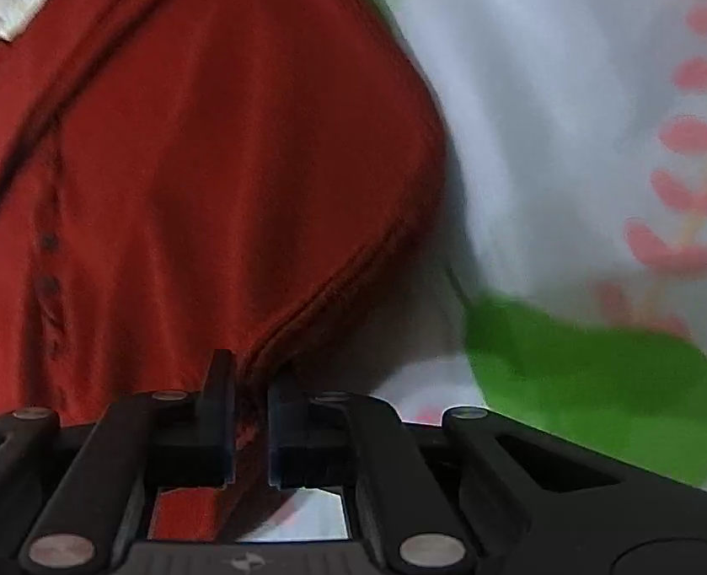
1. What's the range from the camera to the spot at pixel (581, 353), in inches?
5.2 inches, roughly.
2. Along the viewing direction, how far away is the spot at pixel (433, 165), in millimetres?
Close to 163 millimetres.
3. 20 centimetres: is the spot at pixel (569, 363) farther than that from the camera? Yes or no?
No
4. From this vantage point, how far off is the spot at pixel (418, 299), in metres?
About 0.161 metres.
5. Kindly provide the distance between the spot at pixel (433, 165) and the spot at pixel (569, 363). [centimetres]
Around 6.3 centimetres.
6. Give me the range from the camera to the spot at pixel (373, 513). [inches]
Somewhere near 2.7 inches.
